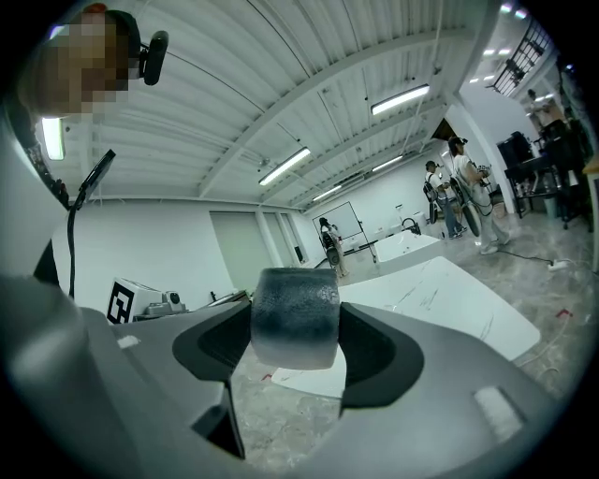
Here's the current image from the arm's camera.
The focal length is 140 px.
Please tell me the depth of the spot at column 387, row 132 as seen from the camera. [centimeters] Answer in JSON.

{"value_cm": 287.9}

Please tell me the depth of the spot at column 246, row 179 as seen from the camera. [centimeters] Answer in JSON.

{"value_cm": 304.5}

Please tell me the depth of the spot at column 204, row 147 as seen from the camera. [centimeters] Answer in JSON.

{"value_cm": 169.3}

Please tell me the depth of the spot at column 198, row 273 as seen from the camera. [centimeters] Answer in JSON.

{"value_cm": 219.2}

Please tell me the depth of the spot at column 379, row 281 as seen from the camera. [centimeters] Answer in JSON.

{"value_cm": 73.0}

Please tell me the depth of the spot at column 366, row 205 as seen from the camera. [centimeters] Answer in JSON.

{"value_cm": 499.5}

